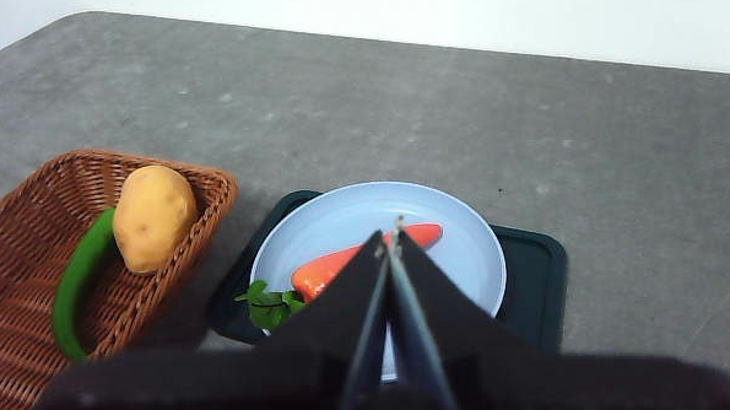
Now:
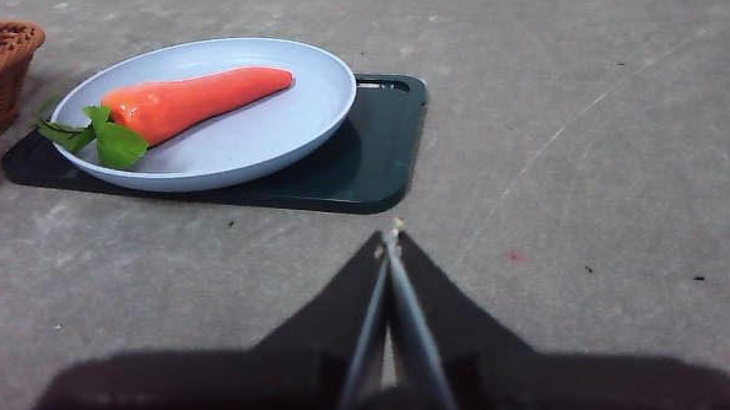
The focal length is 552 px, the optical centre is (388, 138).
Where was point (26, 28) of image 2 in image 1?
[223, 180]
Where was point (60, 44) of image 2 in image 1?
[231, 153]
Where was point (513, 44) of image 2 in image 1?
[651, 191]
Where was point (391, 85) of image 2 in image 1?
[532, 245]
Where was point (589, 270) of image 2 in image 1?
out of view
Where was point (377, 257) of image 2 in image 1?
on the gripper
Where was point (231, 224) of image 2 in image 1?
hidden
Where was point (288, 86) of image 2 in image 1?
[438, 239]
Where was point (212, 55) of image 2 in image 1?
[370, 201]
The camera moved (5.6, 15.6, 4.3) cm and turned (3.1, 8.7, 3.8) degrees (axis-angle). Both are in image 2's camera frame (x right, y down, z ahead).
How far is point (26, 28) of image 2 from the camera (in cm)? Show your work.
In image 1: (223, 180)
Lens distortion: small
With the camera's turn undone = (223, 180) rotated by (-3.1, -8.7, -3.8) degrees = (130, 228)
Parallax in y = 228 − 28 = 200 px
Pixels from centre = 228 − 138 = 90 px
Depth = (focal length × move down − pixels from centre × move ahead) ÷ parallax = (552 × 15.6 − 90 × 4.3) ÷ 200 = (8611.2 − 387) ÷ 200 = 8224.2 ÷ 200 = 41.1 cm
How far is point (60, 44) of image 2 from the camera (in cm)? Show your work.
In image 1: (231, 153)
Lens distortion: small
With the camera's turn undone = (231, 153) rotated by (-3.1, -8.7, -3.8) degrees = (137, 199)
Parallax in y = 199 − 44 = 155 px
Pixels from centre = 199 − 138 = 61 px
Depth = (focal length × move down − pixels from centre × move ahead) ÷ parallax = (552 × 15.6 − 61 × 4.3) ÷ 155 = (8611.2 − 262.3) ÷ 155 = 8348.9 ÷ 155 = 53.9 cm
